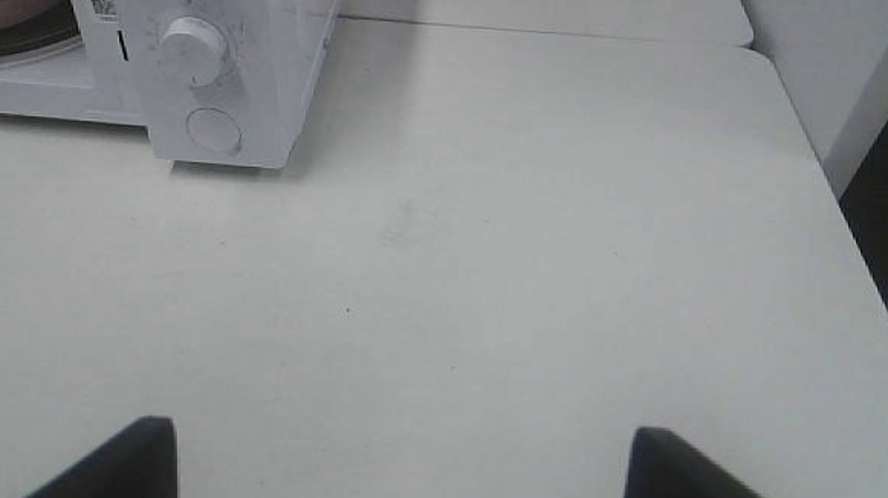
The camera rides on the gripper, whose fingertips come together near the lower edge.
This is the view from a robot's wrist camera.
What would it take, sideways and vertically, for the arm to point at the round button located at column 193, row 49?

About 0.119m to the left and 0.036m up.

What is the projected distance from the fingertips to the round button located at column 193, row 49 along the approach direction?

0.369m ahead.

